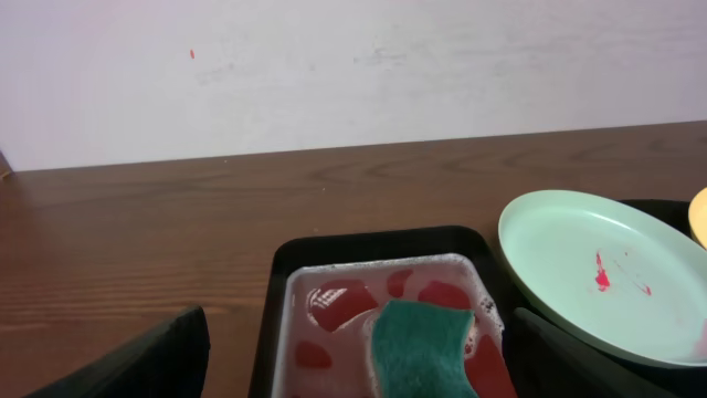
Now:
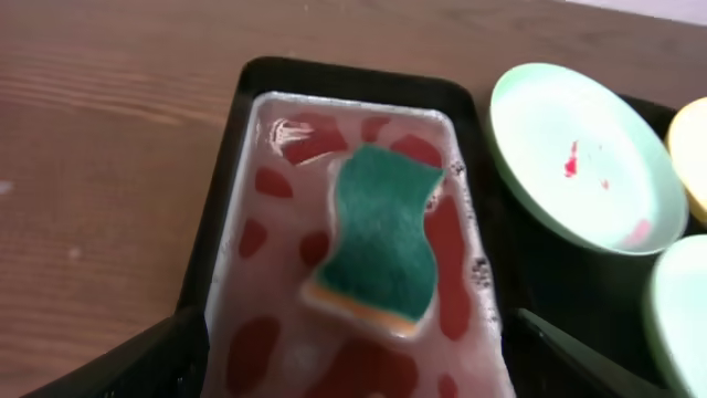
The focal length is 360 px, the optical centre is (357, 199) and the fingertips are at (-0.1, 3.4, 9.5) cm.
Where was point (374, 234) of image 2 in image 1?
[416, 392]
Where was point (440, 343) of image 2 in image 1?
out of view
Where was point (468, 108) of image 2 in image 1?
[482, 246]
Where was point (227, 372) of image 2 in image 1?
out of view
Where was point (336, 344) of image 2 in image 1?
out of view
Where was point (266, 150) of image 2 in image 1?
[303, 323]
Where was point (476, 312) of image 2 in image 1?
out of view
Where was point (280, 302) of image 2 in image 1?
out of view
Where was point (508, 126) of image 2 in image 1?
[523, 256]
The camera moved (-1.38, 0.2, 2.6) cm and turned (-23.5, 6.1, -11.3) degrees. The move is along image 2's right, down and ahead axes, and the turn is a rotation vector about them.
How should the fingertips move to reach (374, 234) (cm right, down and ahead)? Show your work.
Match in image 1: (416, 392)
Lens distortion: small
Without the rotation = (416, 392) rotated by (23.5, -6.1, 11.3) degrees = (352, 232)
Disparity in x = 352 - 374 = -22 px
Pixels from centre = 352 - 357 = -5 px
Depth = (focal length × move right - pixels from centre × move ahead) / disparity = (360 × (-1.38) - (-5) × 2.6) / (-22) = (-496.8 - (-13)) / (-22) = -483.8 / (-22) = 22.0 cm
Right of the camera = (x - centre x) × depth / focal length = (374 - 357) × 22.0 / 360 = 1.0 cm
Down from the camera = (y - centre y) × depth / focal length = (234 - 199) × 22.0 / 360 = 2.1 cm
Offset = (right, down, depth) - fingertips = (1.0, 2.1, 22.0) - (-0.1, 3.4, 9.5) = (1.1, -1.3, 12.5) cm
Would closing now pinch that exact spot? no
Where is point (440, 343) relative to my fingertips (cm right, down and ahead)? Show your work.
Match in image 1: out of view, so can't triangulate
Estimated depth ≈ 20.7 cm
Right of the camera = (x - centre x) × depth / focal length = (440 - 357) × 20.7 / 360 = 4.8 cm
Down from the camera = (y - centre y) × depth / focal length = (343 - 199) × 20.7 / 360 = 8.3 cm
Offset = (right, down, depth) - fingertips = (4.8, 8.3, 20.7) - (-0.1, 3.4, 9.5) = (4.9, 4.9, 11.2) cm
Would closing now pinch that exact spot? no
